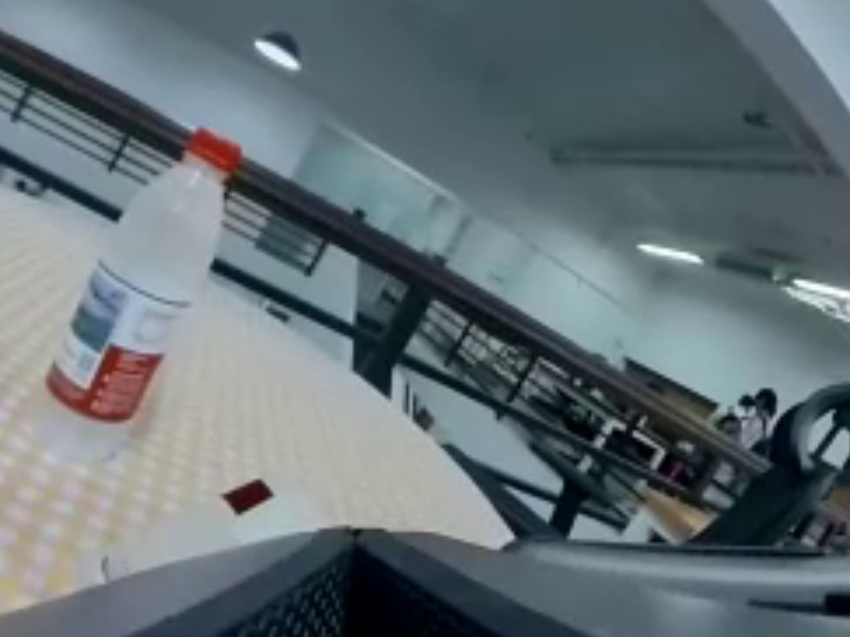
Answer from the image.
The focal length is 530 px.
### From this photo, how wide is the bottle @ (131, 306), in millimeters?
Roughly 62 mm.

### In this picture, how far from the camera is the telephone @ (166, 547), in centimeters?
Somewhere near 17.8 cm.

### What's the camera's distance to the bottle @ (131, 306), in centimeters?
It's about 29.2 cm away.

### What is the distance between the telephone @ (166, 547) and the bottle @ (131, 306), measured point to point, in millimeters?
approx 152 mm

